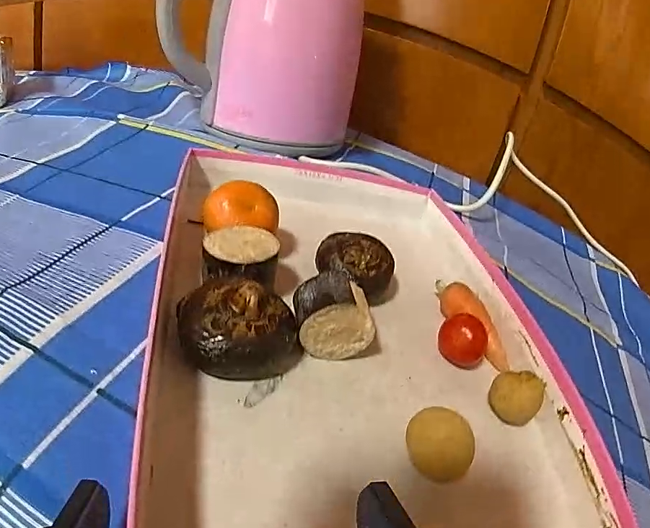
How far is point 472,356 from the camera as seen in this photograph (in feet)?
0.69

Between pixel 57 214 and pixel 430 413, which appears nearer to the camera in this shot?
pixel 430 413

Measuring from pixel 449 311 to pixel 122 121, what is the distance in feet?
1.17

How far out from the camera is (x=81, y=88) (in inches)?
20.89

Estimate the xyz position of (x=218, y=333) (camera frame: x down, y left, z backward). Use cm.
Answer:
(2.6, 4.0, -16.0)

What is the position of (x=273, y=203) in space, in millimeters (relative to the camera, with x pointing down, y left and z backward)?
(-33, 27, -237)

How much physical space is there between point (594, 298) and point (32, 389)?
0.47 m

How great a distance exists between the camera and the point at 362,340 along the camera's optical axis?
190mm

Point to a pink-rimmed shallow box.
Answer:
[161, 313]

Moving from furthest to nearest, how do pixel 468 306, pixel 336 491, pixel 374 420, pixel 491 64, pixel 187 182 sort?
pixel 491 64 → pixel 187 182 → pixel 468 306 → pixel 374 420 → pixel 336 491

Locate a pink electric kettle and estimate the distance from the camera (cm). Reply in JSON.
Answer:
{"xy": [286, 32], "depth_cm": 34.6}

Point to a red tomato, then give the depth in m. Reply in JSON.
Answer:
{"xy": [461, 340], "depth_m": 0.208}

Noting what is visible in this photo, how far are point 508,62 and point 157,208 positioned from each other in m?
0.45

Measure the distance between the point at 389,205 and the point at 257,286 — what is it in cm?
18.8

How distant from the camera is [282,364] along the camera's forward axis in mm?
184

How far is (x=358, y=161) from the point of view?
0.45 metres

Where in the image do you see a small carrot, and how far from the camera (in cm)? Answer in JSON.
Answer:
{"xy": [467, 301], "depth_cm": 23.8}

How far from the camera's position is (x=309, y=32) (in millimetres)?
351

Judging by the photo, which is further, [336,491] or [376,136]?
[376,136]

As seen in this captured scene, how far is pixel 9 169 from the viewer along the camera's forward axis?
29.8 cm

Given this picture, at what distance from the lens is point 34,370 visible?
0.14m
